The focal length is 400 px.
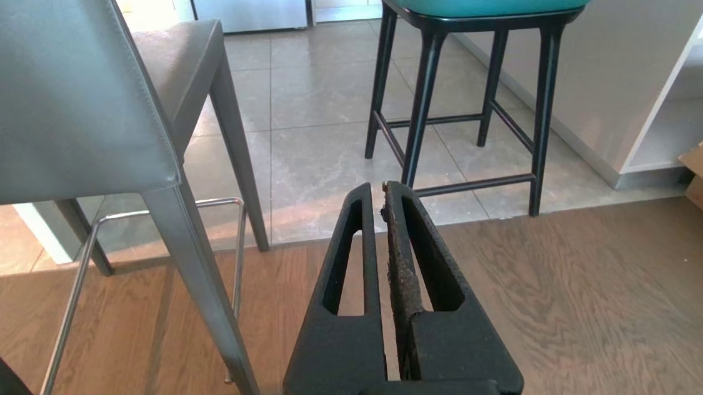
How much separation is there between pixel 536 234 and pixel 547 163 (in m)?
0.353

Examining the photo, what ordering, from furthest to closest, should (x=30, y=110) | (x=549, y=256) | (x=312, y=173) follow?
(x=312, y=173), (x=549, y=256), (x=30, y=110)

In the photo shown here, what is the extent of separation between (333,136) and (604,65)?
0.846m

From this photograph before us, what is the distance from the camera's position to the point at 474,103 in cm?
164.5

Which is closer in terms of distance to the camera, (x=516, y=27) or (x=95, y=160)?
(x=95, y=160)

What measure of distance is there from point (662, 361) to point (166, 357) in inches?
39.51

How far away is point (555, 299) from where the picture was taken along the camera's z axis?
91.7cm

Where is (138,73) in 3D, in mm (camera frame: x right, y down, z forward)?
(-177, -103, 336)

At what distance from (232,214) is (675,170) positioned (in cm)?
129.3

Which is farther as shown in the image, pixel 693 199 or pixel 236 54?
pixel 236 54

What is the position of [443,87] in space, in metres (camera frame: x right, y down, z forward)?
(0.399, -0.474, 1.764)

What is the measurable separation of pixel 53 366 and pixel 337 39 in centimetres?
200.1

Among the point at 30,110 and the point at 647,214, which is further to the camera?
the point at 647,214

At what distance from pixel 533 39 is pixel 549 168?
0.487 metres

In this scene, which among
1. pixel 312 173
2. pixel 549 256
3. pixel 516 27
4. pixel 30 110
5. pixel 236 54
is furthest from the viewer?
pixel 236 54

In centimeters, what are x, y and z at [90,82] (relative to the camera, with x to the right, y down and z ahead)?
(-20.6, -9.1, 31.9)

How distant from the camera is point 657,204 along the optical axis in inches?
45.52

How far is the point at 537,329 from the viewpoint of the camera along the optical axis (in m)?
0.859

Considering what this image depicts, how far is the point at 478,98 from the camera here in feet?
5.493

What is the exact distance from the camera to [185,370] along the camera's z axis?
80.0 centimetres

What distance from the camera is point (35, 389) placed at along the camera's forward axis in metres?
0.771

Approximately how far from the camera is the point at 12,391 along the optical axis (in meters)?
0.583

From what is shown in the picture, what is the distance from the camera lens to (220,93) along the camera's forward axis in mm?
721
